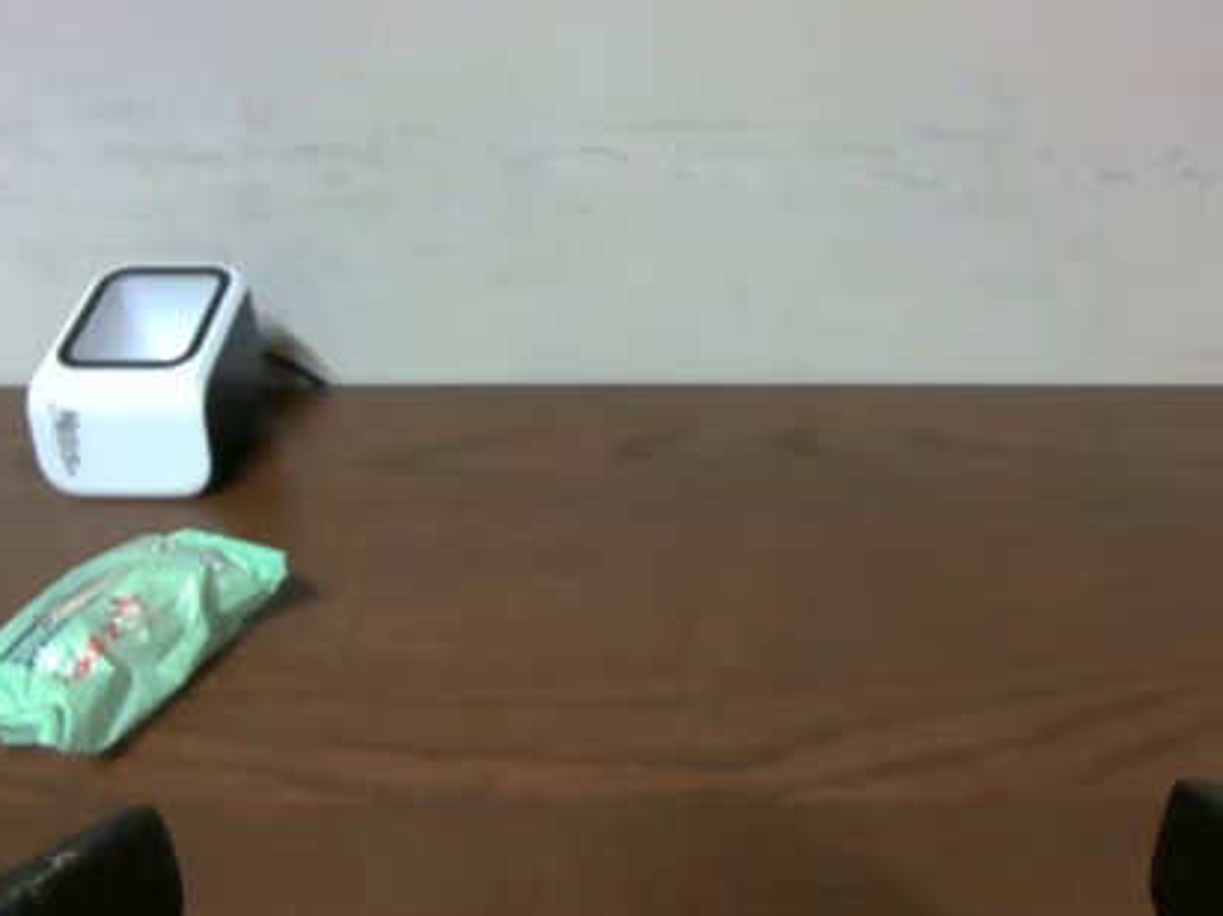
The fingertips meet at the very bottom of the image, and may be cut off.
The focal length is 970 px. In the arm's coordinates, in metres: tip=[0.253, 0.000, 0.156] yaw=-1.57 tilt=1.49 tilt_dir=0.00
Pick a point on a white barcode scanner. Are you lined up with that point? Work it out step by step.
White barcode scanner: at (147, 388)
Where the gripper would land, going straight down: below the picture
Gap right in the picture ≈ -0.240 m
Gap up in the picture ≈ 0.367 m
Picture right, in the arm's axes = (cos(yaw), sin(yaw)) = (cos(-1.57), sin(-1.57)) = (0.001, -1.000)
Picture up, in the arm's axes = (-sin(yaw), cos(yaw)) = (1.000, 0.001)
Move = gap right × picture right + gap up × picture up = -0.240 × (0.001, -1.000) + 0.367 × (1.000, 0.001) = (0.367, 0.240) m
New position = tip + move = (0.253, 0.000) + (0.367, 0.240) = (0.620, 0.240) m
Distance to move = √(0.367² + 0.240²) = 0.439 m
Lined up (within 0.02 m)? 0.439 ≥ 0.02, so no
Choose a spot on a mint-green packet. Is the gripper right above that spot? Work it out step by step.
Mint-green packet: at (78, 667)
Where the gripper would land, going straight down: below the picture
Gap right in the picture ≈ -0.194 m
Gap up in the picture ≈ 0.195 m
Picture right, in the arm's axes = (cos(yaw), sin(yaw)) = (cos(-1.57), sin(-1.57)) = (0.001, -1.000)
Picture up, in the arm's axes = (-sin(yaw), cos(yaw)) = (1.000, 0.001)
Move = gap right × picture right + gap up × picture up = -0.194 × (0.001, -1.000) + 0.195 × (1.000, 0.001) = (0.195, 0.194) m
New position = tip + move = (0.253, 0.000) + (0.195, 0.194) = (0.448, 0.194) m
Distance to move = √(0.195² + 0.194²) = 0.275 m
Lined up (within 0.02 m)? 0.275 ≥ 0.02, so no
